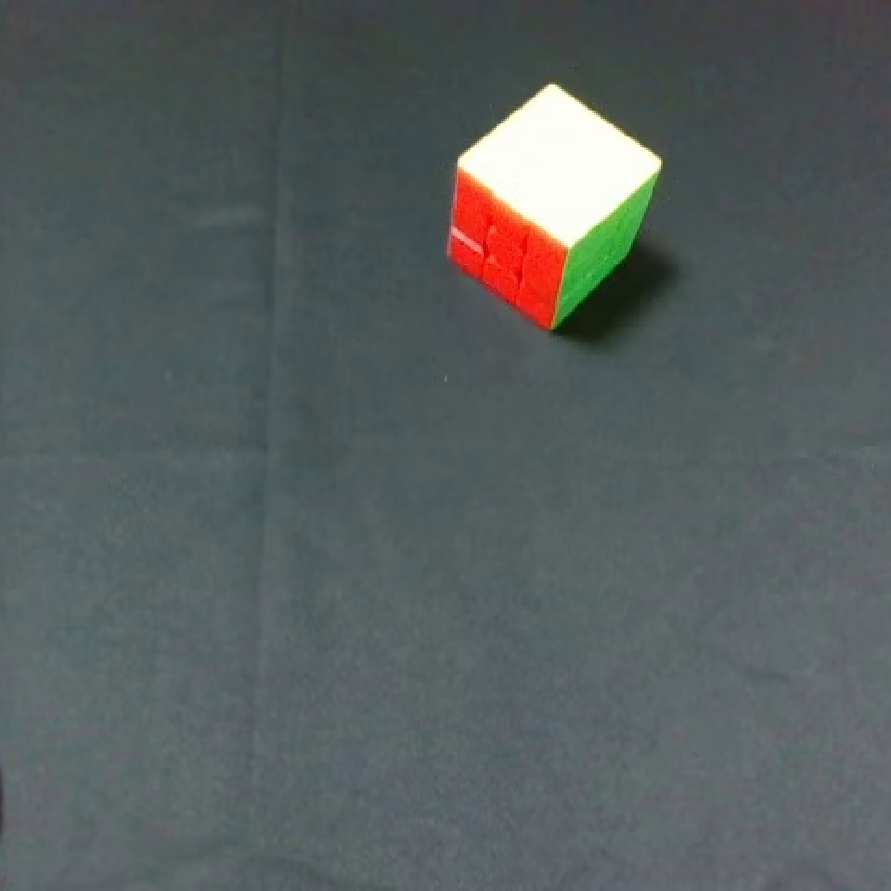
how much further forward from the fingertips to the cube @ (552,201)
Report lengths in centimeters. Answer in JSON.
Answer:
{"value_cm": 23.8}
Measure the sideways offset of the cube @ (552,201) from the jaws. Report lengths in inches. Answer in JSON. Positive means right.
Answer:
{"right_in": 1.6}
